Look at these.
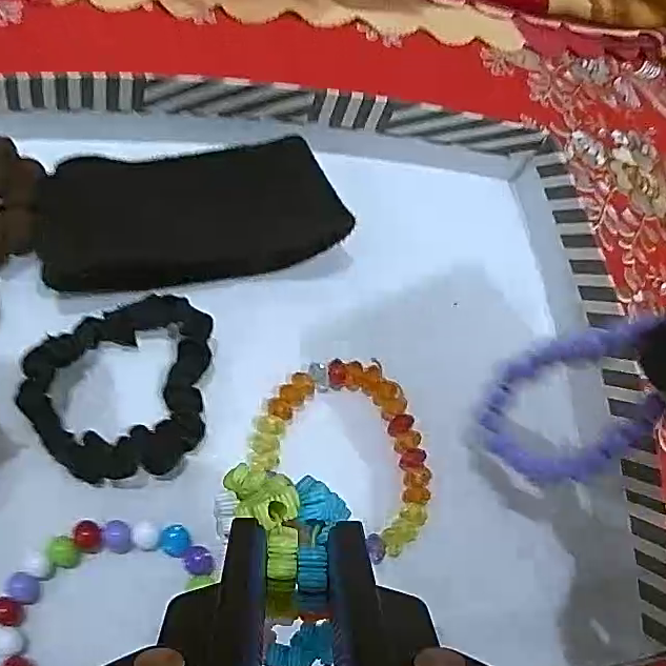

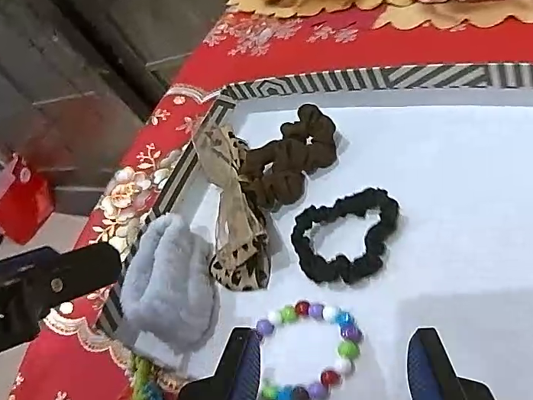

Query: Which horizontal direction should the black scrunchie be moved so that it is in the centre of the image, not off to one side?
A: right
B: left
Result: B: left
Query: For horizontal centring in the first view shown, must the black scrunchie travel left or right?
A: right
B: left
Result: A: right
